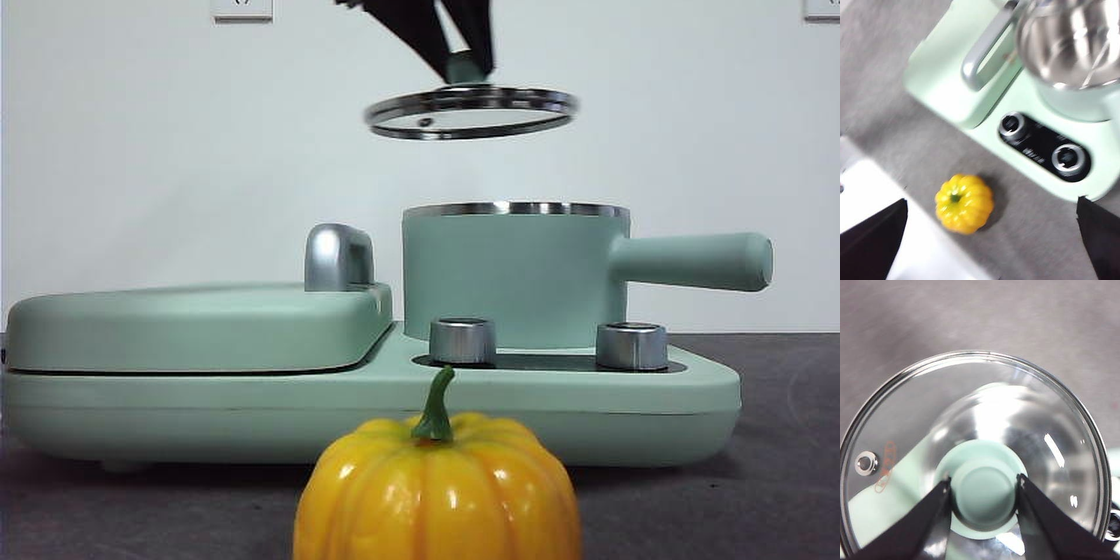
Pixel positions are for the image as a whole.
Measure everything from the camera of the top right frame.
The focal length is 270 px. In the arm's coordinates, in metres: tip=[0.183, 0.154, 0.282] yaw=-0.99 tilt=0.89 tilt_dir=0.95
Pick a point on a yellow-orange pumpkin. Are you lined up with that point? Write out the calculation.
Yellow-orange pumpkin: at (964, 202)
Going straight down, the gripper lands at: (1075, 247)
Gap right in the picture ~ -0.128 m
Gap up in the picture ~ 0.053 m
Picture right, in the arm's axes = (cos(yaw), sin(yaw)) = (cos(-0.99), sin(-0.99)) = (0.549, -0.836)
Picture up, in the arm's axes = (-sin(yaw), cos(yaw)) = (0.836, 0.549)
Move = gap right * picture right + gap up * picture up = -0.128 * (0.549, -0.836) + 0.053 * (0.836, 0.549) = (-0.026, 0.136) m
New position = tip + move = (0.183, 0.154) + (-0.026, 0.136) = (0.157, 0.290) m
Length of the move = sqrt((-0.026)**2 + 0.136**2) = 0.138 m
Lined up (within 0.02 m)? 0.138 >= 0.02, so no
